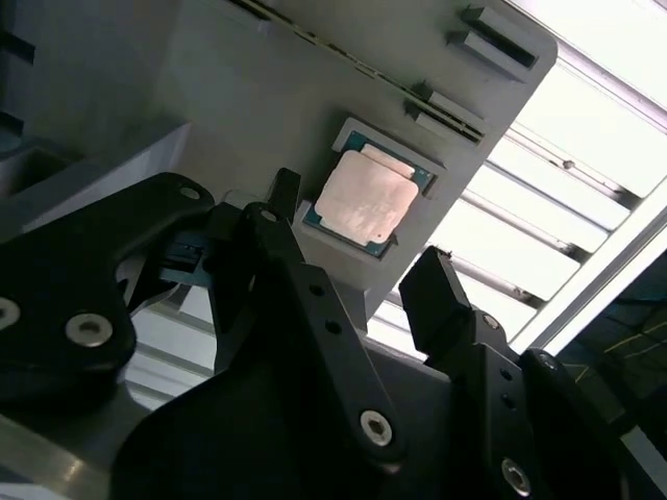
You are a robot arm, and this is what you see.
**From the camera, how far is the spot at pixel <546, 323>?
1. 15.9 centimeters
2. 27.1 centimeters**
2

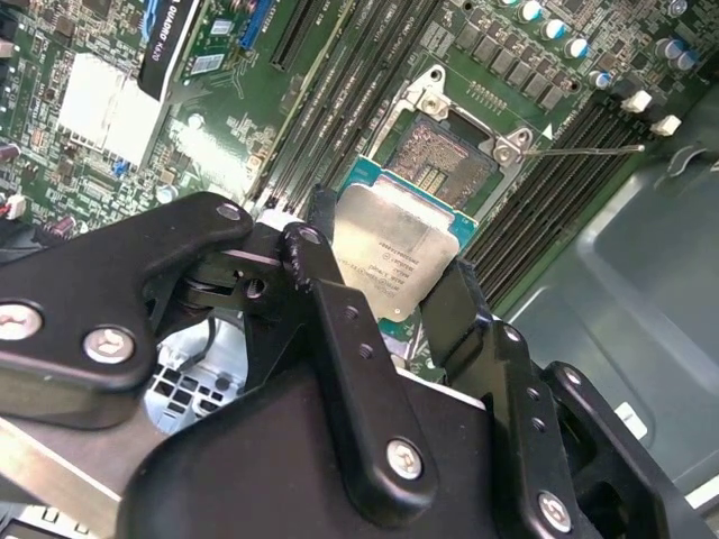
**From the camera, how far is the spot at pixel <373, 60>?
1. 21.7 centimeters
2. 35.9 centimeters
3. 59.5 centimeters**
1

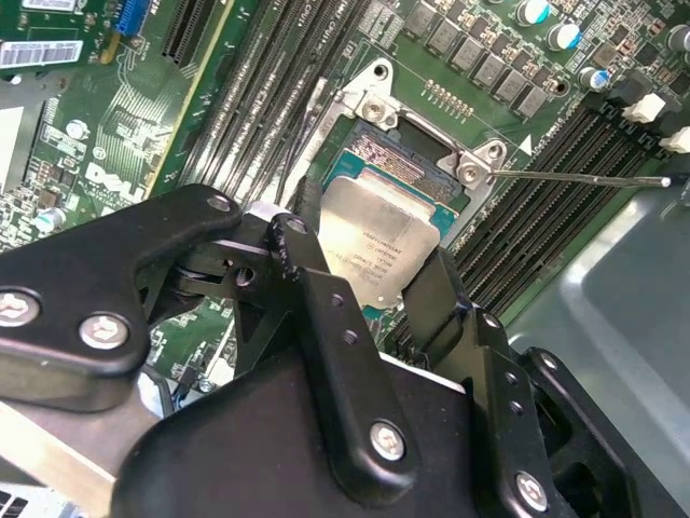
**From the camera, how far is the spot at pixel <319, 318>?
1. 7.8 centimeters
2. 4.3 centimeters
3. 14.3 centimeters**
1

